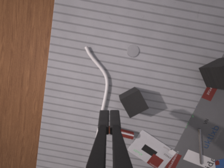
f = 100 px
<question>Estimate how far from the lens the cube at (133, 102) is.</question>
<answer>Depth: 161 mm.</answer>
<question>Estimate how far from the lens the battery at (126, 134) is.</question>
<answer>Depth: 190 mm.</answer>
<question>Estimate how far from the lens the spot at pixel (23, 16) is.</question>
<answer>Depth: 758 mm.</answer>
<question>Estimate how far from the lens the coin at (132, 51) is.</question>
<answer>Depth: 184 mm.</answer>
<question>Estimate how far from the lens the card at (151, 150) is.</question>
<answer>Depth: 205 mm.</answer>
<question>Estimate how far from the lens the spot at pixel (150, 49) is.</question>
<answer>Depth: 185 mm.</answer>
